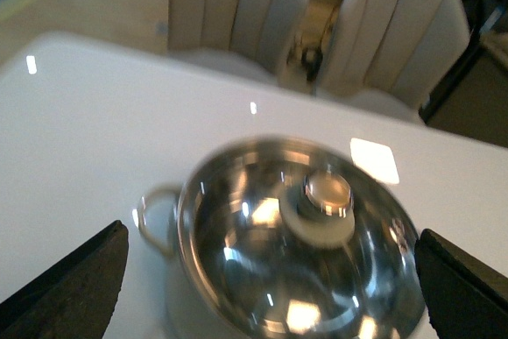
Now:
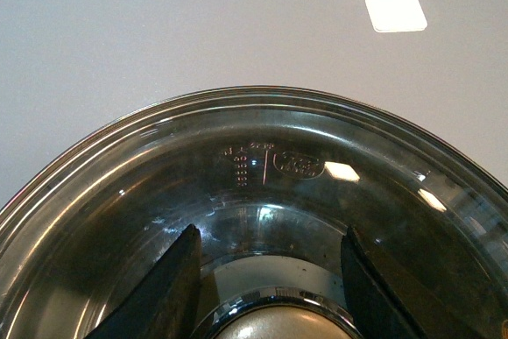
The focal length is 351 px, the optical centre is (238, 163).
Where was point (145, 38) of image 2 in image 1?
[226, 115]
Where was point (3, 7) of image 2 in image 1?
[143, 76]
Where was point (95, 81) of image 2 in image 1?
[193, 129]
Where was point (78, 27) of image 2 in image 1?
[186, 99]
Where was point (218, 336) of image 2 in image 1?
[310, 178]
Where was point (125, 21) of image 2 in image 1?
[215, 103]
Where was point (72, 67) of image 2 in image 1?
[181, 118]
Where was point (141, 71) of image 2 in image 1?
[221, 132]
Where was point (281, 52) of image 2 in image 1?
hidden
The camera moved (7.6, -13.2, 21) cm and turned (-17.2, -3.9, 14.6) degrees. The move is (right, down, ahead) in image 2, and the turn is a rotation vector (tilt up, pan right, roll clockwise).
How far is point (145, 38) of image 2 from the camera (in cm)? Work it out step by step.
In image 1: (226, 115)
Lens distortion: small
Corrected for the turn = (226, 115) rotated by (17.2, 3.9, -14.6) degrees = (223, 3)
Shift in x = 223 - 145 = 78 px
Pixels from centre = 223 - 238 = -15 px
Depth = (focal length * move right - pixels from centre * move ahead) / shift = (351 * 7.6 - (-15) * 21) / 78 = (2667.6 - (-315)) / 78 = 2982.6 / 78 = 38.2 cm
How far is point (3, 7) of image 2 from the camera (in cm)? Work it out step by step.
In image 1: (143, 76)
Lens distortion: small
Corrected for the turn = (143, 76) rotated by (17.2, 3.9, -14.6) degrees = (124, -16)
Shift in x = 124 - 3 = 121 px
Pixels from centre = 124 - 238 = -114 px
Depth = (focal length * move right - pixels from centre * move ahead) / shift = (351 * 7.6 - (-114) * 21) / 121 = (2667.6 - (-2394)) / 121 = 5061.6 / 121 = 41.8 cm
